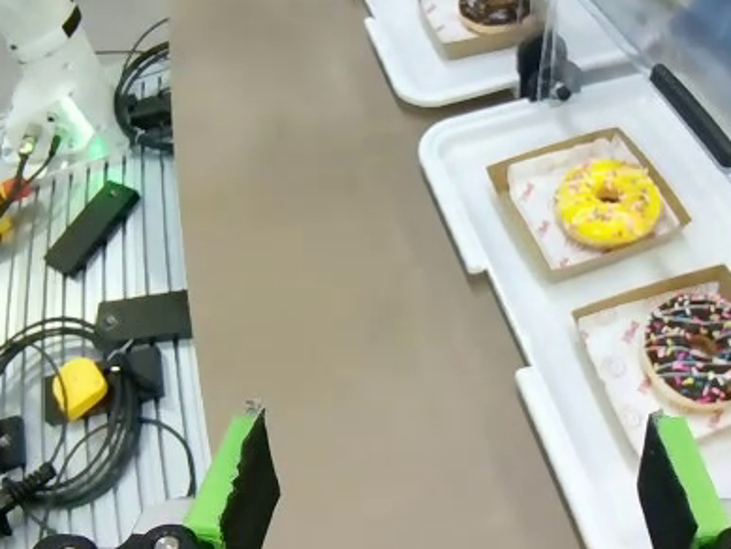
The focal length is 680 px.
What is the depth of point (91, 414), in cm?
67.5
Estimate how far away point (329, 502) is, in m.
0.47
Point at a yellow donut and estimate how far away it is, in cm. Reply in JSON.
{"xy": [607, 203], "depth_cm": 58.4}
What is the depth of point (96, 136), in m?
0.91
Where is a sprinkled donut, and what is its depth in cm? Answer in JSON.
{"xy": [705, 350], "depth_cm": 47.9}
